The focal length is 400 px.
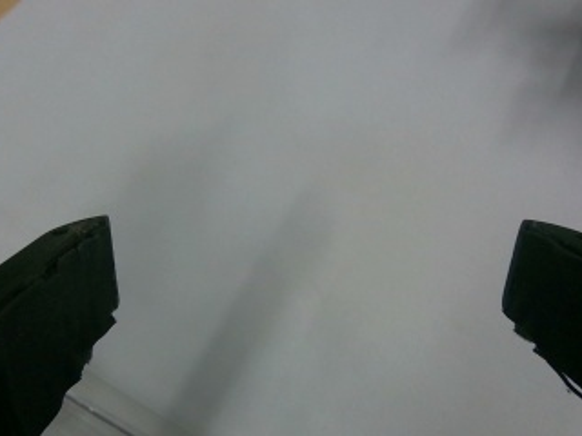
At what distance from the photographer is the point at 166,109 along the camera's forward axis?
0.886 feet

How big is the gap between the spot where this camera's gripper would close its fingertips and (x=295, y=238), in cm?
13.6

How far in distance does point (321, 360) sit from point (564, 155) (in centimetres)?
23.4

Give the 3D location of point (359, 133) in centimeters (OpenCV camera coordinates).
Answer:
(4.8, -6.0, 28.2)

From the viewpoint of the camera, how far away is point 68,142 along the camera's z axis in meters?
0.253

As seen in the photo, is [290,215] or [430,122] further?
[430,122]

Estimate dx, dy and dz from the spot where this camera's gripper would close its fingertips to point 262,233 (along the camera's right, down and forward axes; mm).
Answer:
(-22, 2, 134)

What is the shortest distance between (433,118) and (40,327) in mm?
288

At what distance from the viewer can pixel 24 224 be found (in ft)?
0.758

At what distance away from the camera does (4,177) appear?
24.0 centimetres

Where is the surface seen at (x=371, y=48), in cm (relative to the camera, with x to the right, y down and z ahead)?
(6.3, -13.3, 31.0)

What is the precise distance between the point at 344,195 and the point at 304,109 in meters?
0.070

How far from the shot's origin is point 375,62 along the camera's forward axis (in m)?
0.306

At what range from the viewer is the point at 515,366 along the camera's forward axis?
239 millimetres

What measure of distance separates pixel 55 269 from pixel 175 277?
0.171 metres

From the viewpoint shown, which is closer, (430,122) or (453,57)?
(430,122)

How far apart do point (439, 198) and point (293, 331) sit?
0.133 m

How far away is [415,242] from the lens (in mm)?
259

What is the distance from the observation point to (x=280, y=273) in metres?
0.241

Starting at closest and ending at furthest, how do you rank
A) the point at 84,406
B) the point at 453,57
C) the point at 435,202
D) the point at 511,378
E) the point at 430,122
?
the point at 84,406 < the point at 511,378 < the point at 435,202 < the point at 430,122 < the point at 453,57

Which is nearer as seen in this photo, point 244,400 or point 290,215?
point 244,400

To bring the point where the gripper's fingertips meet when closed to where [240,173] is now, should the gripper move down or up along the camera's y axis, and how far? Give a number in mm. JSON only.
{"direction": "up", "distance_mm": 37}

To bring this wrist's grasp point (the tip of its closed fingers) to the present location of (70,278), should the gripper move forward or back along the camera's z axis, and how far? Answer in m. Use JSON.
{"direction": "back", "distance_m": 0.045}

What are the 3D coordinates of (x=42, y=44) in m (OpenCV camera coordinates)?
(-0.181, -0.127, 0.277)

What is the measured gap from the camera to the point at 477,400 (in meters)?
0.230

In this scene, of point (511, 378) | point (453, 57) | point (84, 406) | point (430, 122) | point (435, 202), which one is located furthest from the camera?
point (453, 57)
